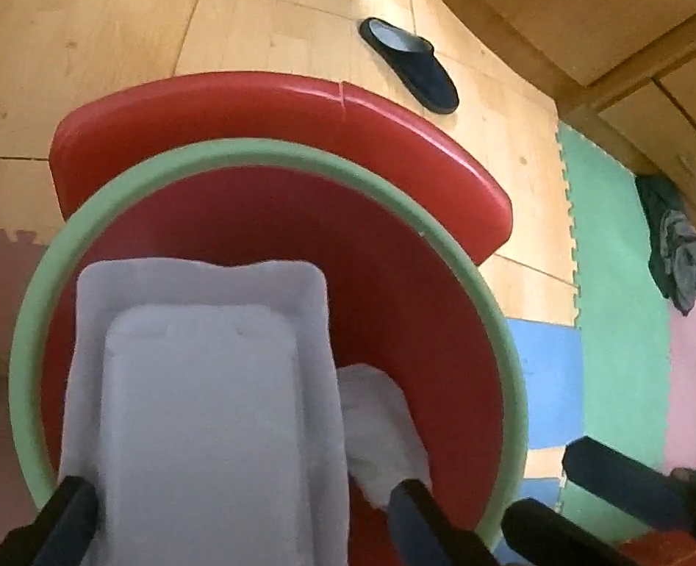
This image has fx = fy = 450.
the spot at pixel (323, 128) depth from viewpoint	23.1cm
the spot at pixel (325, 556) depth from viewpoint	9.3cm
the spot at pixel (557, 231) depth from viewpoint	99.1cm
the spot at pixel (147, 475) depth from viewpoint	8.9cm
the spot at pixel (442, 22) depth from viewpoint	102.7cm
